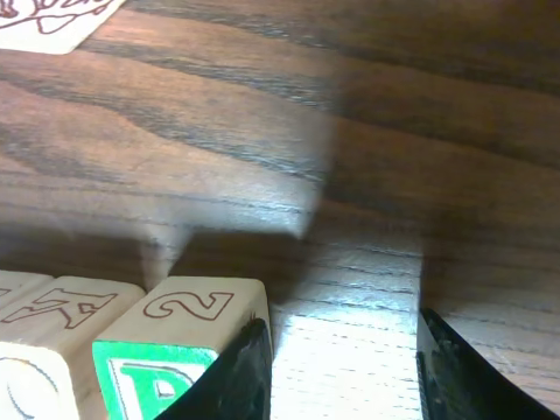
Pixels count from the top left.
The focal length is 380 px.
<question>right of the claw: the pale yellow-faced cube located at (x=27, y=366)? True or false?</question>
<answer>False</answer>
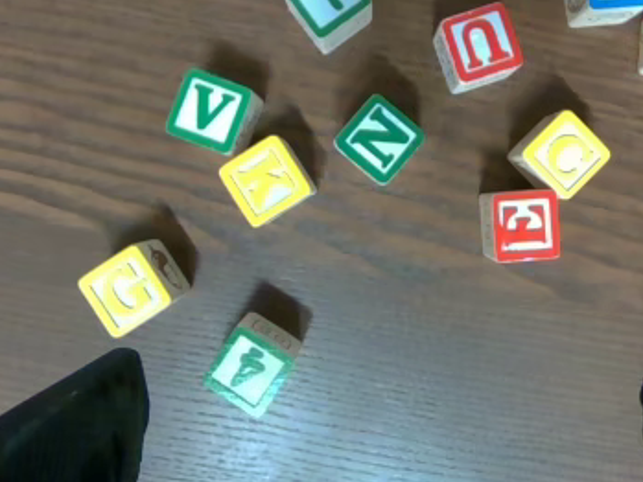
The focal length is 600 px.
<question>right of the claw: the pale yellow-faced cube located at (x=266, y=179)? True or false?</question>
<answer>False</answer>
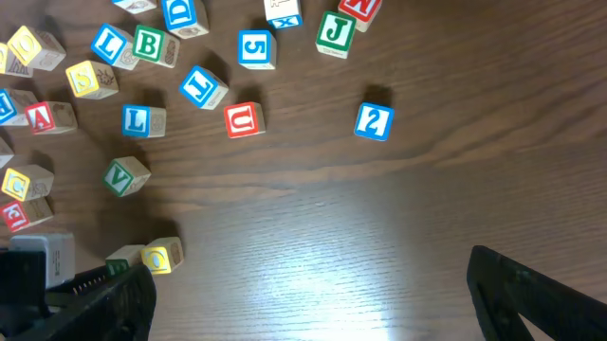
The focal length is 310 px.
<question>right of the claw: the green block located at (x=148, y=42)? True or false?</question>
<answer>False</answer>
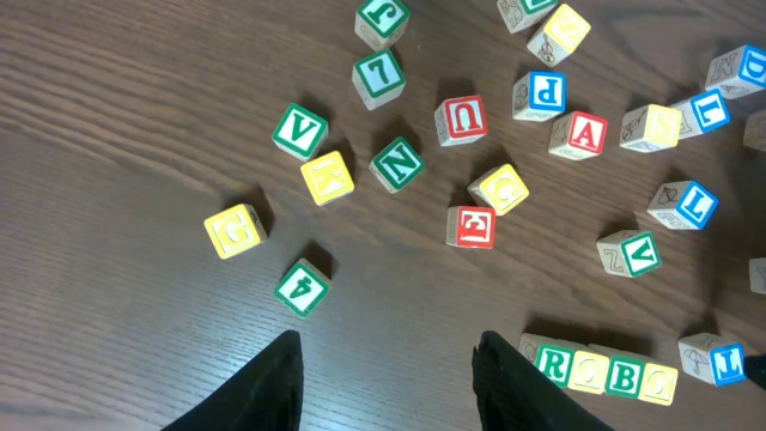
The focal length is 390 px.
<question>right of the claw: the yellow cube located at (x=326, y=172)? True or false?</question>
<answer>False</answer>
